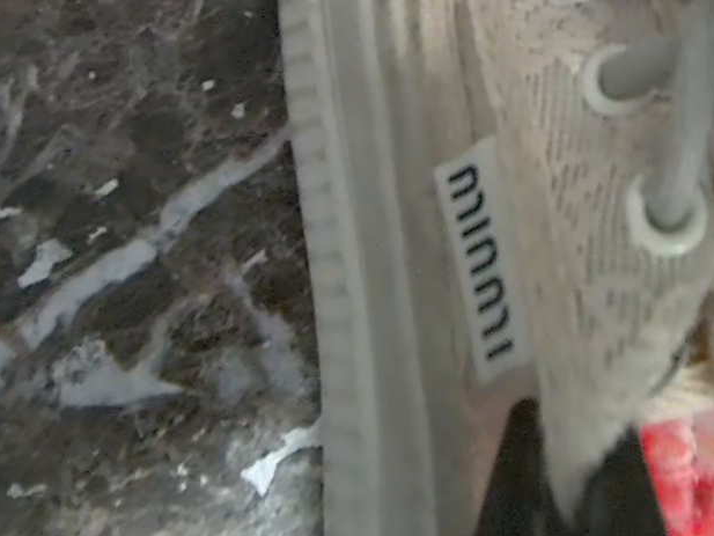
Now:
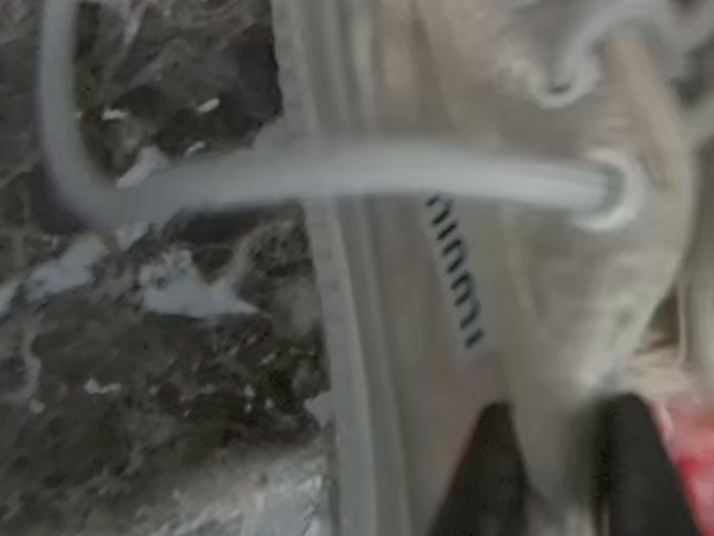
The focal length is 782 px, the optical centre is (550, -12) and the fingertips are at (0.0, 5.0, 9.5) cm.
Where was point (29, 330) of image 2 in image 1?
out of view
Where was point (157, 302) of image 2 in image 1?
[75, 396]
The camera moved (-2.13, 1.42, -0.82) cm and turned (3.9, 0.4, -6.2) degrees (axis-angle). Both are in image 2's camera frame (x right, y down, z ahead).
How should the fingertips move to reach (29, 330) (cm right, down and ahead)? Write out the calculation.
In image 1: out of view, so can't triangulate
Estimated depth ≈ 13.4 cm
Right of the camera ≈ -8.9 cm
Down from the camera ≈ 5.5 cm
Offset = (right, down, depth) - fingertips = (-8.9, 5.5, 13.4) - (0.0, 5.0, 9.5) = (-8.9, 0.5, 3.9) cm
Between the fingers? no
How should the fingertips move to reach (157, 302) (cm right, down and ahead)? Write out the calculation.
In image 1: (75, 396)
Lens distortion: small
With the camera's turn undone = (75, 396) rotated by (-3.9, -0.4, 6.2) degrees = (4, 411)
Parallax in x = 4 - 157 = -153 px
Pixels from centre = 4 - 550 = -546 px
Depth = (focal length * move right - pixels from centre * move ahead) / parallax = (782 * (-2.13) - (-546) * (-0.82)) / (-153) = (-1665.66 - 447.72) / (-153) = -2113.38 / (-153) = 13.8 cm
Right of the camera ≈ -6.9 cm
Down from the camera ≈ 5.2 cm
Offset = (right, down, depth) - fingertips = (-6.9, 5.2, 13.8) - (0.0, 5.0, 9.5) = (-6.9, 0.2, 4.3) cm
Between the fingers? no
